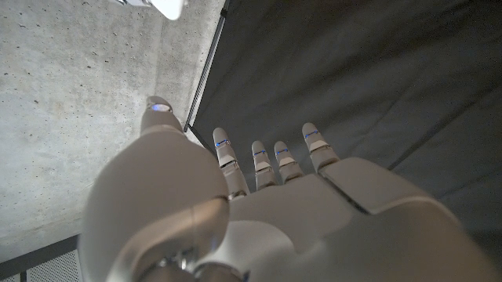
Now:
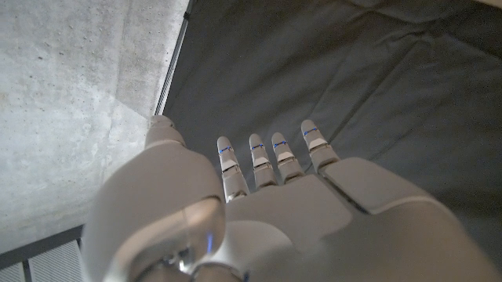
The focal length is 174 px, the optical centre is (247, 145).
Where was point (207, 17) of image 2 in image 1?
[247, 13]
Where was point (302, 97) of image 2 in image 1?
[365, 105]
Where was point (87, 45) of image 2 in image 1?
[129, 50]
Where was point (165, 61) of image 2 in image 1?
[200, 61]
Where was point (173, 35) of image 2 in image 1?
[208, 34]
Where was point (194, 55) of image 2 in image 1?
[231, 55]
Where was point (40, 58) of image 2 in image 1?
[89, 67]
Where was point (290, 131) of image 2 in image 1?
[346, 144]
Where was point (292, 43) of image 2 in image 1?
[356, 41]
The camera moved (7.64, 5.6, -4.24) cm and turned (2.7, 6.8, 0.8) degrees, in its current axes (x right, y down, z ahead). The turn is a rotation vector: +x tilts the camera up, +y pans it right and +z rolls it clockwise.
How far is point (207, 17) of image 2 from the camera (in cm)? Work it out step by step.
Same point in image 1: (247, 13)
Lens distortion: small, but non-square pixels can throw off triangulation
Depth ≈ 68.1 cm
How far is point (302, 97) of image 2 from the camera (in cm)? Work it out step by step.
Same point in image 1: (365, 105)
Lens distortion: small
Corrected for the turn = (365, 105) rotated by (-2.7, -6.8, -0.8) degrees = (336, 115)
Shift in x = 336 - 302 = 34 px
Pixels from centre = 336 - 247 = 89 px
Depth = (focal length × move right - pixels from centre × move ahead) / shift = (174 × 7.64 - 89 × (-4.24)) / 34 = (1329.36 - (-377.36)) / 34 = 1706.72 / 34 = 50.2 cm
